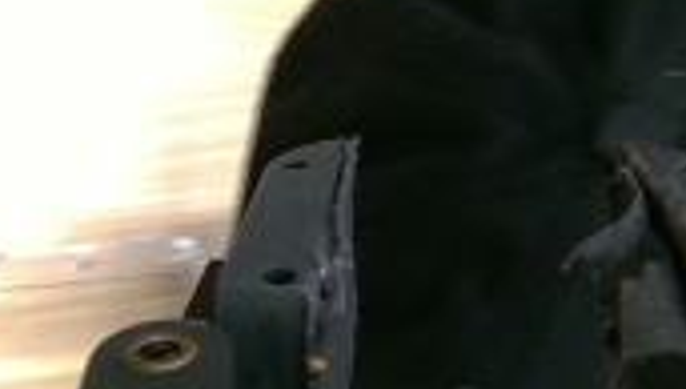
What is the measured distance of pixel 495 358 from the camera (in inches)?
7.34

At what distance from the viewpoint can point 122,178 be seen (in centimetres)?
39.0

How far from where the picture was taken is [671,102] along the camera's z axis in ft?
0.620

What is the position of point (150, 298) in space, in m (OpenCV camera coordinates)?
(-0.081, 0.045, 0.383)

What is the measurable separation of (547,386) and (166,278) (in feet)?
0.778

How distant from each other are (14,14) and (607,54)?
0.278 meters

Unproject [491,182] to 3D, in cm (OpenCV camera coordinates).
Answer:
(3.3, -0.3, 19.0)

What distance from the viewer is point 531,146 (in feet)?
0.622

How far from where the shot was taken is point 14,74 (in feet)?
1.224

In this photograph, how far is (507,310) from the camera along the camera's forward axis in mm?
186

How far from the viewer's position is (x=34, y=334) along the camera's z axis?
0.352 metres

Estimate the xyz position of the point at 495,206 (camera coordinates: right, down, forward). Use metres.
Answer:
(0.034, 0.003, 0.189)

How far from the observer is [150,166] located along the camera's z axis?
400mm

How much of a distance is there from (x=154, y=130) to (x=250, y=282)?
1.110 ft

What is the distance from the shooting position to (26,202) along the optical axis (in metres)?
0.363
